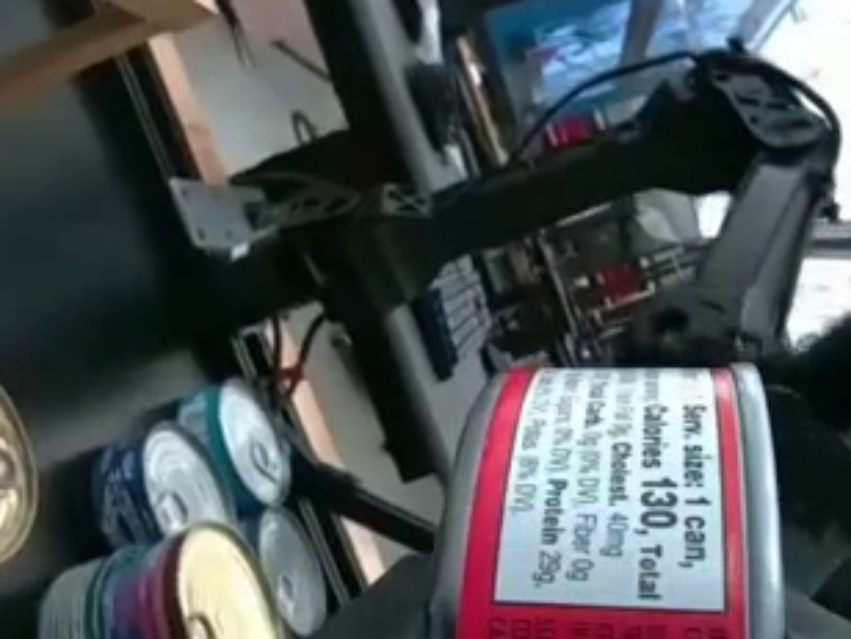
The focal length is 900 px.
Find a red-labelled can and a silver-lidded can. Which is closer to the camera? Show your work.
Red-labelled can: pixel (609, 609), depth: about 8.2 cm
Silver-lidded can: pixel (222, 416), depth: about 54.3 cm
Comparison: 8.2 < 54.3
Closer: red-labelled can
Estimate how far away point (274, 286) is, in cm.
62.5
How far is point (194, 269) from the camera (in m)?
0.623
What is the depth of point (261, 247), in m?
0.624
